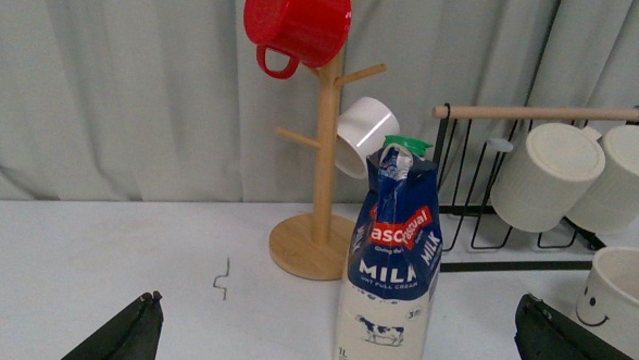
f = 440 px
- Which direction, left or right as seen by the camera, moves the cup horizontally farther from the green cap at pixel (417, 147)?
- Left
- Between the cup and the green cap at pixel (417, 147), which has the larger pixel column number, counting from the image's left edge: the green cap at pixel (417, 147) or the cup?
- The green cap
